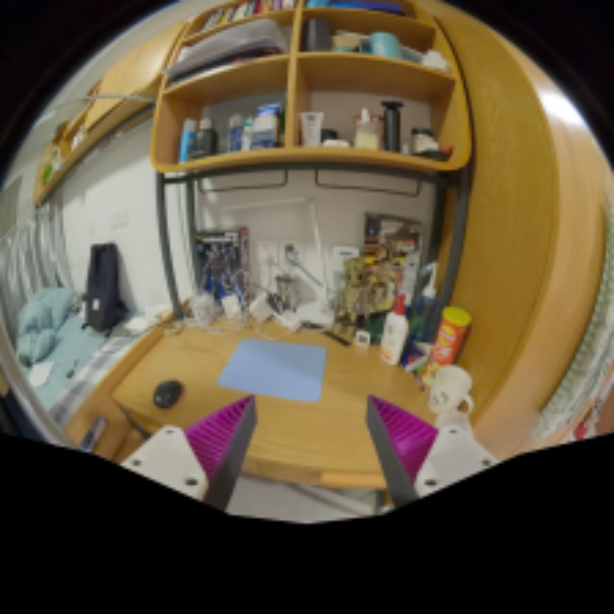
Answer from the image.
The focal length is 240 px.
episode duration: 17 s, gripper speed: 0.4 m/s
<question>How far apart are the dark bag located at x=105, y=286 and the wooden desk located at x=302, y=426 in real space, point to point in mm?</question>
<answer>1253</answer>
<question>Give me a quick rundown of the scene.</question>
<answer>A wrist or hand-held camera looks at a wooden desk in what looks like a bedroom, with a blue mat in the middle and chargers, cables and bottles along the back. Shelves above hold more bottles and other items. A bed with teal fabric is off to the left.</answer>
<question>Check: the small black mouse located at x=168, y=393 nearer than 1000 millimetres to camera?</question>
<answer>Yes.</answer>
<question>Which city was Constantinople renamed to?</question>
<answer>Istanbul</answer>
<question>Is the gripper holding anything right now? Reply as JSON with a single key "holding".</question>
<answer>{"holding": false}</answer>
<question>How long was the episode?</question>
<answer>The episode lasted 17 s.</answer>
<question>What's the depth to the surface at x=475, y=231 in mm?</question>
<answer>449</answer>
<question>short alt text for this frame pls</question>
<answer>Gripper facing a cluttered desk with shelves above</answer>
